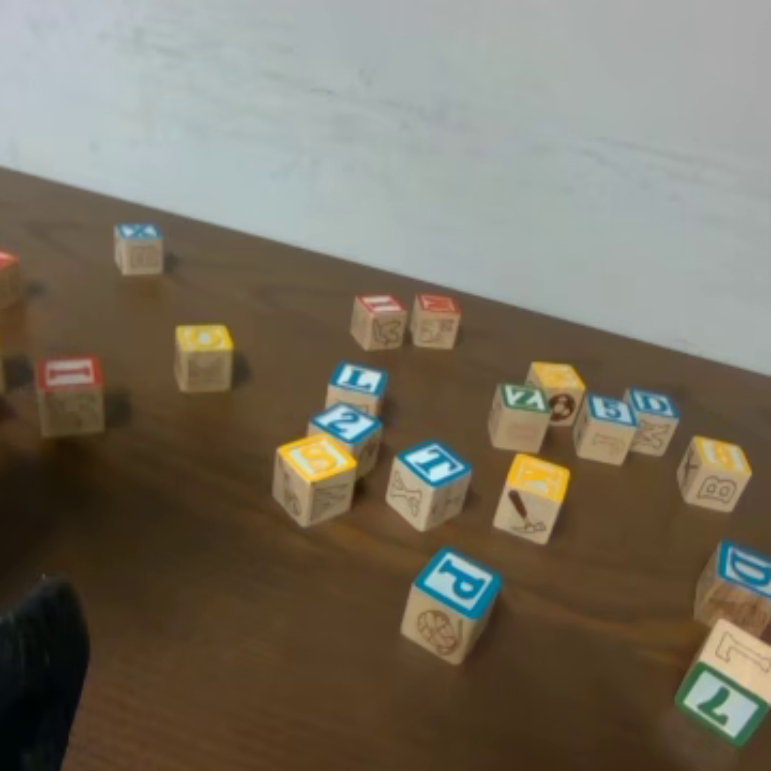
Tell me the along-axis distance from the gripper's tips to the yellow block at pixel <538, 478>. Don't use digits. nine inches
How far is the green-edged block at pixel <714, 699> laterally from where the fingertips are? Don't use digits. right five inches
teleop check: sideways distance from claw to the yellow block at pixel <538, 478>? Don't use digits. right two inches
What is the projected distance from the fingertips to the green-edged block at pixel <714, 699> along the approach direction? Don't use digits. five inches
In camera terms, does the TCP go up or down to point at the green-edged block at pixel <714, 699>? down
